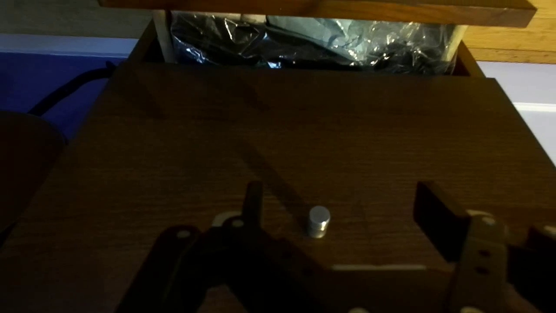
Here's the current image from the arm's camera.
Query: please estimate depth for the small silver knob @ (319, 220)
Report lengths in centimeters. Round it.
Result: 17 cm
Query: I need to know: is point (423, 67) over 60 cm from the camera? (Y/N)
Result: N
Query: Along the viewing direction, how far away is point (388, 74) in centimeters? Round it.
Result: 30 cm
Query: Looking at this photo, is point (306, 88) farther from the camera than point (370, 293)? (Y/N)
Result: Y
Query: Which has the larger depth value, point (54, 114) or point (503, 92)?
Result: Point (54, 114)
